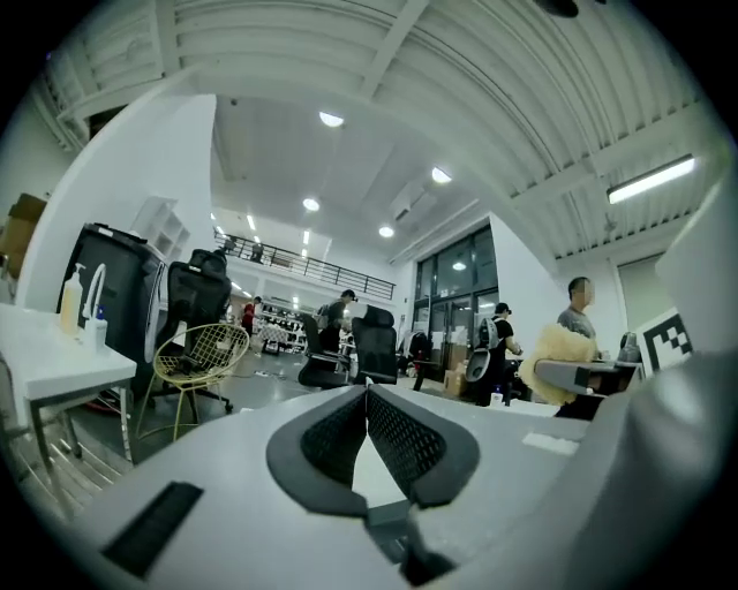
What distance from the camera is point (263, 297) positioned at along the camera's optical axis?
5333 millimetres

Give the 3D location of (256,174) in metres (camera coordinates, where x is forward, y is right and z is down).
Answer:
(4.550, -3.709, -4.178)

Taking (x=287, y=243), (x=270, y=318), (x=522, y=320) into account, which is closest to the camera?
(x=522, y=320)

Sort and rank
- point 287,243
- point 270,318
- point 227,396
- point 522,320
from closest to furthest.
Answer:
point 227,396
point 522,320
point 270,318
point 287,243

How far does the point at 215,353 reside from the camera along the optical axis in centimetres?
85.2

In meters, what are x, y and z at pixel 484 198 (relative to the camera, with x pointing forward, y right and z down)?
(1.450, 1.209, -1.029)

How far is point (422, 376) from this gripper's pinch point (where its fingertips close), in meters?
1.41

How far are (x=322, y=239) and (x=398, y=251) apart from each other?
120.95 inches

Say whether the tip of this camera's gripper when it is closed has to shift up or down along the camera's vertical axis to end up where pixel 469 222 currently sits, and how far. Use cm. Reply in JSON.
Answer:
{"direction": "up", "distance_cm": 215.1}

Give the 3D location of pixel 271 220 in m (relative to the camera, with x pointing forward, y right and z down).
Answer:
(5.700, -3.546, -2.903)

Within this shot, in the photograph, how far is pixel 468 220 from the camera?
4235 millimetres

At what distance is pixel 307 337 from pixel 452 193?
527.3 cm

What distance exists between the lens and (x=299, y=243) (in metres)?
6.18

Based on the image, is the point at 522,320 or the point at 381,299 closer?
the point at 522,320

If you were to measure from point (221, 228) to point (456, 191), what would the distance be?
8.24 metres

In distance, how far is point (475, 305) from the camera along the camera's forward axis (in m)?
3.95

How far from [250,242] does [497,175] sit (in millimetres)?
6944

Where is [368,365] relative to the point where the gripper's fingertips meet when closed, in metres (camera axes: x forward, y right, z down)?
(1.137, 0.002, 0.448)

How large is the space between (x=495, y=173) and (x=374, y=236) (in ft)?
18.29

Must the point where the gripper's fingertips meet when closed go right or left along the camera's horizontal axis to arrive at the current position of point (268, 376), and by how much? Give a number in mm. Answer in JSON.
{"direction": "left", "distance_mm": 1504}

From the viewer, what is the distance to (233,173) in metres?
4.39

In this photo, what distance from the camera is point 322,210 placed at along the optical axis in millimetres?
5978

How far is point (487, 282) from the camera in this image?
3.79m

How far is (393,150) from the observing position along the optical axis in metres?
3.68

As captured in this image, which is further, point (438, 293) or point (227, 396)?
point (438, 293)

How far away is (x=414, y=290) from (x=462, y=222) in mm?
2755

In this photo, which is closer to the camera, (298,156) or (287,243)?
(298,156)
